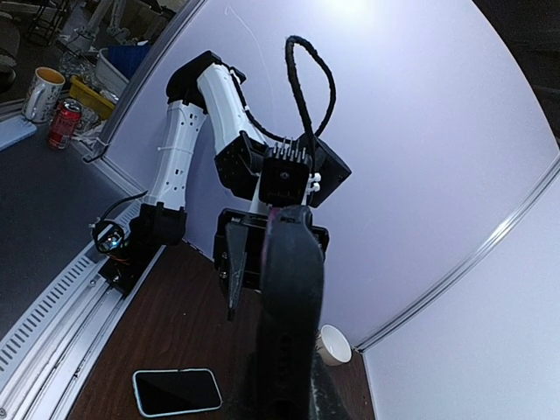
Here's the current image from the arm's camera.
Operator: Where along the depth axis is the spot at pixel 69,243, counting from the camera? Report lengths in mm.
Robot: 441
Operator: Is the spot at pixel 334,257 at less than 1900 mm from the camera? Reply YES or NO.
Robot: YES
Operator: So which is further, the spot at pixel 224,215 or the spot at pixel 355,40?
Robot: spot at pixel 355,40
Operator: From where the camera stands, is the spot at pixel 56,149 or the spot at pixel 131,169 closer?
Robot: spot at pixel 56,149
Operator: Find the distance between the spot at pixel 379,271 and the camera. Report lengths in mm.
Robot: 817
Operator: What's the 3D distance the spot at pixel 334,257 to the spot at pixel 379,271? Report lengths in mm.
Robot: 148
